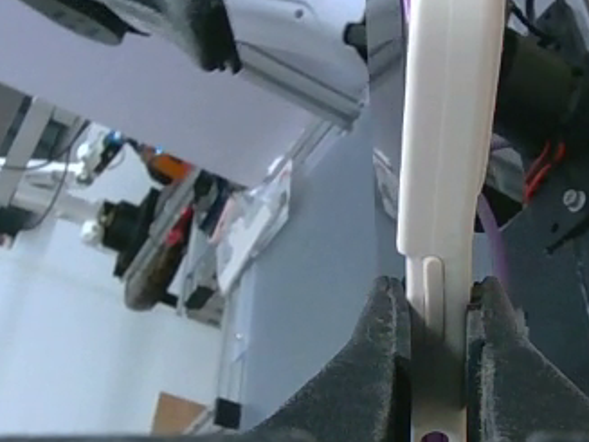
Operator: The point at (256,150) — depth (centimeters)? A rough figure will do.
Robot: About 104 cm from the camera.
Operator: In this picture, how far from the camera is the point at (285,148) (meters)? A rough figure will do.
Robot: That's 1.02 m.
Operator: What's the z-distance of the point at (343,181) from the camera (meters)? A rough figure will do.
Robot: Estimated at 0.80 m.
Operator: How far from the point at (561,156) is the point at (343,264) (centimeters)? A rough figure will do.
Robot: Roughly 29 cm.
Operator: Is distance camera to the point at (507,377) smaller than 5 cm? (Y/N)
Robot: N.
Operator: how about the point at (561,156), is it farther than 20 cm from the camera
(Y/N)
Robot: Y.
